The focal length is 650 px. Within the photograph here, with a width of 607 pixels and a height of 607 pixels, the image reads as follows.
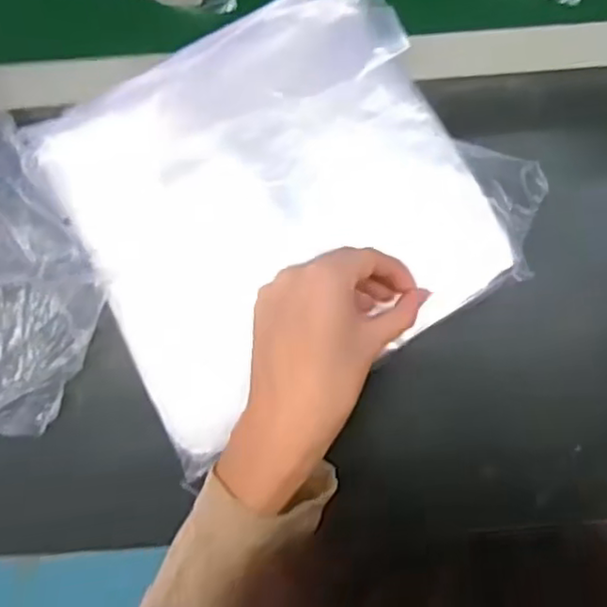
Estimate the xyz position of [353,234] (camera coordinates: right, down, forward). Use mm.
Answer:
(34, -47, 426)

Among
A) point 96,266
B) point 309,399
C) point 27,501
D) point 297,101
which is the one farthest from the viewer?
point 27,501

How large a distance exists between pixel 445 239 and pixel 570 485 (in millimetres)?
193

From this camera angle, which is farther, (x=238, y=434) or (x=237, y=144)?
(x=237, y=144)

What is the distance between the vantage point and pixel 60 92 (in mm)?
530

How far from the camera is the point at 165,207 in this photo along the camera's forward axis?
0.434m

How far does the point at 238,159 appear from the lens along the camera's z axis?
412 millimetres

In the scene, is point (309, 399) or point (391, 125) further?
point (391, 125)

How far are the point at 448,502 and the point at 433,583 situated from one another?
8.5cm

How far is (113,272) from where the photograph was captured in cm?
45.6

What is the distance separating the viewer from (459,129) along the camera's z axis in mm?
458

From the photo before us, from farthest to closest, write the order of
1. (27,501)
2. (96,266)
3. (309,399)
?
(27,501)
(96,266)
(309,399)

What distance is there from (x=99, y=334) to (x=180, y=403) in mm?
74

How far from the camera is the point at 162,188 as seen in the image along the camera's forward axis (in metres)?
0.431

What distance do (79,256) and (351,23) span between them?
23.3 centimetres

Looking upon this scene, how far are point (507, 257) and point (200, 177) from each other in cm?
20.7

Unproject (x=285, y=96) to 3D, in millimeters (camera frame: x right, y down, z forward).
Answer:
(-11, -133, 408)

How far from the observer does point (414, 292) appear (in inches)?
15.26

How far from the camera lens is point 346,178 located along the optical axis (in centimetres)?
42.0

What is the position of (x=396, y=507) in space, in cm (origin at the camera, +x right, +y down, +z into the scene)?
(5.9, 12.2, 40.9)

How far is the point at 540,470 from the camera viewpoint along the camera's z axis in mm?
463

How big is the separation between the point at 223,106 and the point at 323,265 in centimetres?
13.9

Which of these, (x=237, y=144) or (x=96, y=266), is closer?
(x=237, y=144)
